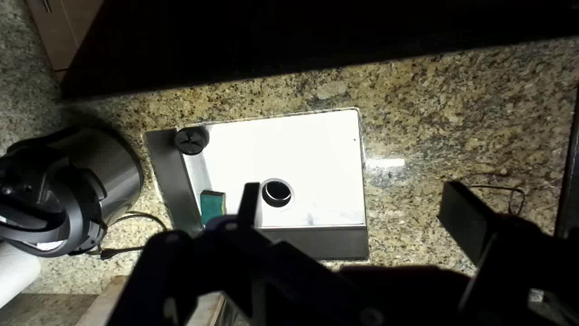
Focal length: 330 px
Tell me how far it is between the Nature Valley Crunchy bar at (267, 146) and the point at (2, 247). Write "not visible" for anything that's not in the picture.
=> not visible
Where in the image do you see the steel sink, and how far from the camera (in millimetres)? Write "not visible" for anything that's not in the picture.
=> (316, 242), 953 mm
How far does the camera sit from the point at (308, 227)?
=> 1025 mm
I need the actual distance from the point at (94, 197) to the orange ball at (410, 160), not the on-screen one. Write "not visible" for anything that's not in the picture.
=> not visible
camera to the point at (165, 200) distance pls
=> 895 mm
